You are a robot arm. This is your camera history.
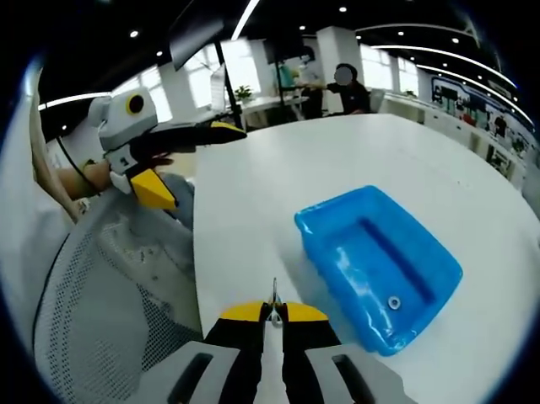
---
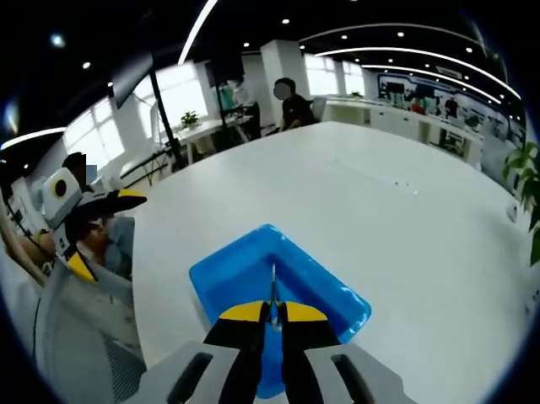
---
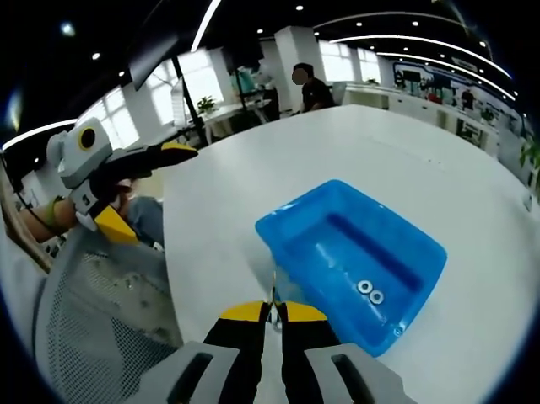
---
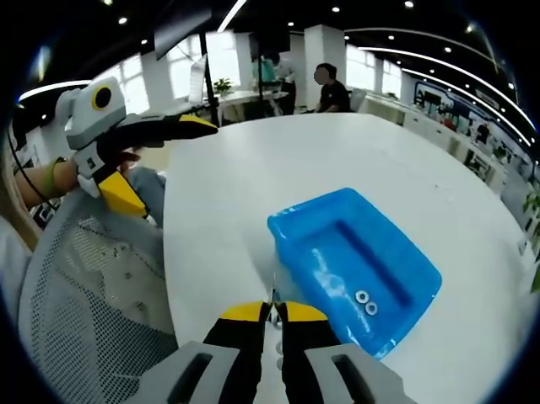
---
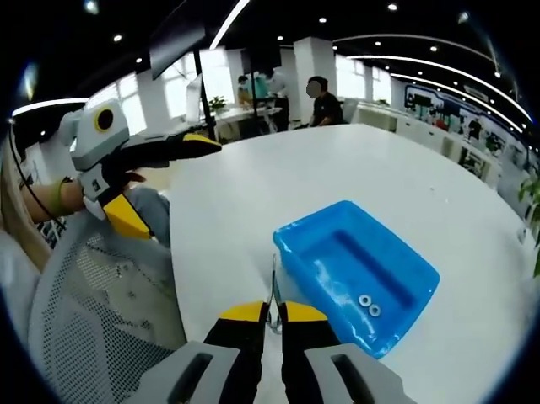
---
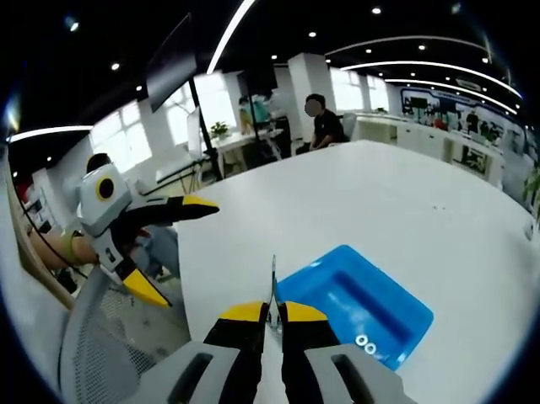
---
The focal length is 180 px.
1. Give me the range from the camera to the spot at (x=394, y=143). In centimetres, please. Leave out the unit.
267.7
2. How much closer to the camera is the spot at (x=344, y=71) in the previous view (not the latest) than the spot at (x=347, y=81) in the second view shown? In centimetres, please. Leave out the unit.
71.9
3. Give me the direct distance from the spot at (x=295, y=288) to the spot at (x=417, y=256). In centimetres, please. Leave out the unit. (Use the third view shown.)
13.5
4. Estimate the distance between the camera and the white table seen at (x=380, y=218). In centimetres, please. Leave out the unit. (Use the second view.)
27.7
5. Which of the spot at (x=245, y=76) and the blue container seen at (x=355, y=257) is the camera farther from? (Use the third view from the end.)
spot at (x=245, y=76)
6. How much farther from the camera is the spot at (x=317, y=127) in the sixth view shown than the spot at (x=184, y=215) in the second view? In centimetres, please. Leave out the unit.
137.3
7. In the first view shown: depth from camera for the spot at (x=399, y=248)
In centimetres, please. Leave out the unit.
18.0
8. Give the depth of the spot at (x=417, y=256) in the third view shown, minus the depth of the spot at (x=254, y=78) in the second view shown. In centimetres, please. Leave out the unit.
-315.2
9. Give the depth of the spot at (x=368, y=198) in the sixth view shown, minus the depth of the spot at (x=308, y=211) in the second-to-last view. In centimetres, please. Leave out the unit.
10.7
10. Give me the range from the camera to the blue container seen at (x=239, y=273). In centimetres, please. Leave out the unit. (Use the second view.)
23.6
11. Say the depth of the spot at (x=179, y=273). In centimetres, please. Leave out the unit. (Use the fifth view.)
22.3
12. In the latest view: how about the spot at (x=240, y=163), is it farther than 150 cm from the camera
yes
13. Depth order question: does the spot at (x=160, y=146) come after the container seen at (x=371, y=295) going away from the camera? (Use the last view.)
yes
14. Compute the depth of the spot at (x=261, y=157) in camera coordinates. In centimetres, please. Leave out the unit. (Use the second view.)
59.5
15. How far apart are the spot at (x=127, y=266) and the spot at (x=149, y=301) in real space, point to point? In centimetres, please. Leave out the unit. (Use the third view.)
5.8
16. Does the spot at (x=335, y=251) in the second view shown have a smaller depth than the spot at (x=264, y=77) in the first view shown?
yes
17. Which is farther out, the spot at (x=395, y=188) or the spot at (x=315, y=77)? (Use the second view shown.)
spot at (x=315, y=77)
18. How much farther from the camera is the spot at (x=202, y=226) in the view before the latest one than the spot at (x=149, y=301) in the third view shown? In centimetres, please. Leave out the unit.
11.4
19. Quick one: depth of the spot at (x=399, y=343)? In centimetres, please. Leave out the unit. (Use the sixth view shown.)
13.3
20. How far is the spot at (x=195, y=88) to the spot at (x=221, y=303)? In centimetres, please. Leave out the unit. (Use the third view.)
419.8
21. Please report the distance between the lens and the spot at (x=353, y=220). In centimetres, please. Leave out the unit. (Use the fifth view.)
22.6
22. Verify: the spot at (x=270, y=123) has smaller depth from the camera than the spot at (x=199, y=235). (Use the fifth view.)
no
